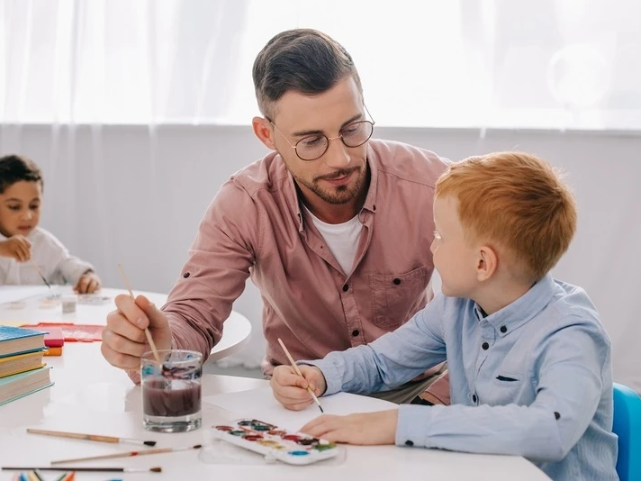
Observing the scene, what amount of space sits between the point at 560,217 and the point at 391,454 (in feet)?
1.72

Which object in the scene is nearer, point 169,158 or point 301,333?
point 301,333

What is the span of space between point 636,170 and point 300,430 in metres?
2.86

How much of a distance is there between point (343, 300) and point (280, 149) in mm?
385

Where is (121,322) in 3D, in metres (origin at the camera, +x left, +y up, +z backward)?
(0.33, -0.14, -1.38)

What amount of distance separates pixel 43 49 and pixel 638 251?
292 cm

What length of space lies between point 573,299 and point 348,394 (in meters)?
0.41

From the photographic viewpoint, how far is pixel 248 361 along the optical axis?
12.9ft

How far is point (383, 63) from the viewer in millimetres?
3680

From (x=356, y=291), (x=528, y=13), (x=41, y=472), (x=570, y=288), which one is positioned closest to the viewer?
(x=41, y=472)

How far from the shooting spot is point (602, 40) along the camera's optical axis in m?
3.56

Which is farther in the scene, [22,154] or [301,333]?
[22,154]

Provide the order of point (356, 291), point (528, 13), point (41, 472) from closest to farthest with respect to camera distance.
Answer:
1. point (41, 472)
2. point (356, 291)
3. point (528, 13)

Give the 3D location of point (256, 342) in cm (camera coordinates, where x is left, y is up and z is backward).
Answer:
(31, -49, -391)

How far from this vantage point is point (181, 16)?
3795mm

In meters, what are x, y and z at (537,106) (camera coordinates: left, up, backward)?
(-0.96, 0.59, -3.64)

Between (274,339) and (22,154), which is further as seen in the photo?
(22,154)

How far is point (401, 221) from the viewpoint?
1.97m

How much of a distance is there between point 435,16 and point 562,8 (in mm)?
546

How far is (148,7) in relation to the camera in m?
3.80

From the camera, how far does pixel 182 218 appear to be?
393 cm

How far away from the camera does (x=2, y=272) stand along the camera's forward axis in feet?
9.98

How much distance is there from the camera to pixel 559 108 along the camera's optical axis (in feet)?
11.9
